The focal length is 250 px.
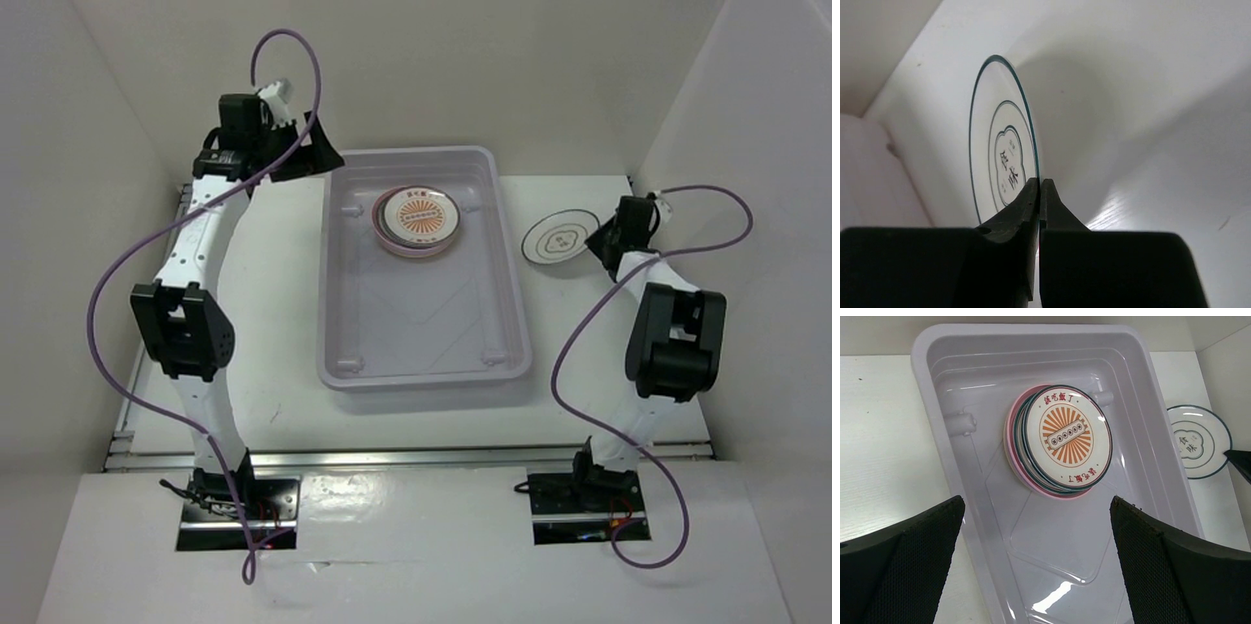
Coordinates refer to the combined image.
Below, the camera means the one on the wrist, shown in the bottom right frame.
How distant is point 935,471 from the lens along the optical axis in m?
0.37

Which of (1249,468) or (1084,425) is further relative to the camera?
(1249,468)

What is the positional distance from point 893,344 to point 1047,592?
0.44 m

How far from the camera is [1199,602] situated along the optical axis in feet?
0.21

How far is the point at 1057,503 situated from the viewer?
45.0 centimetres

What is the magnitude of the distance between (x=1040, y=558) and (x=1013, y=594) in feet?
0.23

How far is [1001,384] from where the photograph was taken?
1.402ft

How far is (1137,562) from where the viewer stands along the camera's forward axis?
0.350ft

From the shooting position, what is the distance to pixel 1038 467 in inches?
15.13

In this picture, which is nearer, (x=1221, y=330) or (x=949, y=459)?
(x=949, y=459)

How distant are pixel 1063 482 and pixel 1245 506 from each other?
627 millimetres

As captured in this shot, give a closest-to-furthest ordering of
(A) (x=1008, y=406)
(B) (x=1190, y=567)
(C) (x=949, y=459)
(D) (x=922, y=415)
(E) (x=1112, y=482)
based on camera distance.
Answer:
1. (B) (x=1190, y=567)
2. (C) (x=949, y=459)
3. (D) (x=922, y=415)
4. (A) (x=1008, y=406)
5. (E) (x=1112, y=482)

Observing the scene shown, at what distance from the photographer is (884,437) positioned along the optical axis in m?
0.35

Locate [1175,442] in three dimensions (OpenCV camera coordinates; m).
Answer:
(0.235, -0.053, 0.454)

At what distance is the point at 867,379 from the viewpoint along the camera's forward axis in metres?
0.35

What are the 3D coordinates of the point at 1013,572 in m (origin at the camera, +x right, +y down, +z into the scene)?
(-0.051, 0.160, 0.401)

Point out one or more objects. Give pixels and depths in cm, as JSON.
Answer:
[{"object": "translucent plastic bin", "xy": [936, 367], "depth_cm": 32.7}]

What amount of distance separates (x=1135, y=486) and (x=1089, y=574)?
0.20 m
